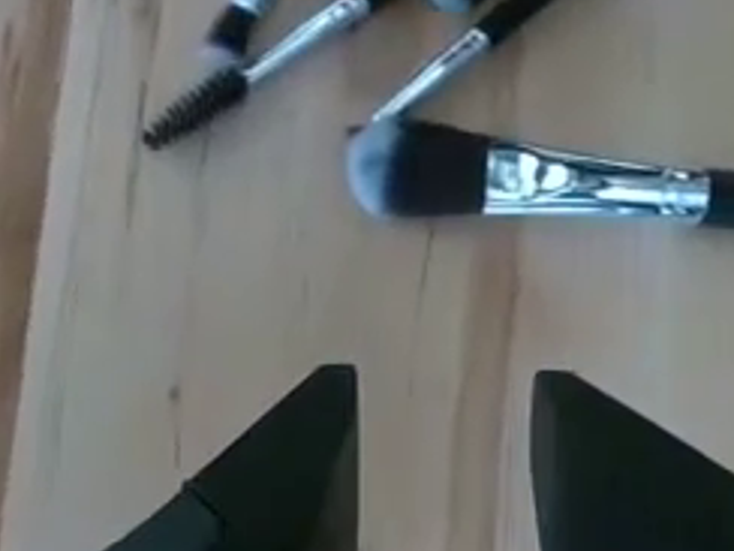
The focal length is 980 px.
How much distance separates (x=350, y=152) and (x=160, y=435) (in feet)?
0.22

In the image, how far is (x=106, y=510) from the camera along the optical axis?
0.19m

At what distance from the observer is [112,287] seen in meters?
0.20

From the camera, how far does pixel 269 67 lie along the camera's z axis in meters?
0.20

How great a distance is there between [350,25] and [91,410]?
0.314ft

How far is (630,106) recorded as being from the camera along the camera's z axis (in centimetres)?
21.0

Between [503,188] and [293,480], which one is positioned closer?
[293,480]

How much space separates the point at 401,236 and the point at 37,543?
9.4 cm

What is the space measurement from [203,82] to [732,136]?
0.377ft

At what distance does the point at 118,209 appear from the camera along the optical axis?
19.8 cm

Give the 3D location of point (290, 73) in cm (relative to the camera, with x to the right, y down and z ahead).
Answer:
(-1.6, -4.3, 20.4)

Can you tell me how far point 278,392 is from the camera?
0.650 feet

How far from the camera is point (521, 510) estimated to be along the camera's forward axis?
200mm

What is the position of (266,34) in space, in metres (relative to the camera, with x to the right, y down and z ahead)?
(-0.021, -0.051, 0.205)

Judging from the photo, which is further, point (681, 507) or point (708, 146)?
point (708, 146)

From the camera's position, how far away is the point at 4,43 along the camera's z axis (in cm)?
19.9

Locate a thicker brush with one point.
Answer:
(699,194)
